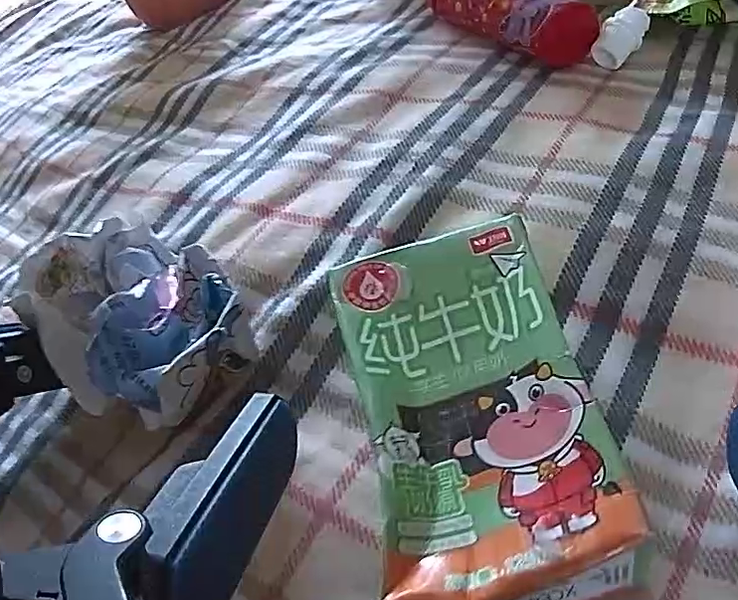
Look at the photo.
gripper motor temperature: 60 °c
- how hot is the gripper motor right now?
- 60 °c
- What's the distance from my viewpoint to the spot at pixel x=398, y=557? Reply in plain English.
- 0.103 m from the camera.
- 0.6 m: is the spot at pixel x=13, y=110 farther than that from the camera? Answer yes or no.
- no
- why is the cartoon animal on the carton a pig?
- it's not a pig, it's a cow
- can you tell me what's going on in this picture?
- a gripper is holding a crumpled white and blue wrapper over a cloth, with a green milk carton lying nearby and a few other things at the far edge.
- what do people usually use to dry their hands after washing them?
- a towel
- For the green milk carton @ x=496, y=416 and the red snack tube @ x=511, y=13, which is farther from the camera? Reply in plain English.
- The red snack tube.
- Depth reading at the small white bottle @ x=621, y=36? Reply in plain English.
- About 0.220 m from the camera.
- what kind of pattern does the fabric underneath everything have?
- plaid, with dark, white and red stripes
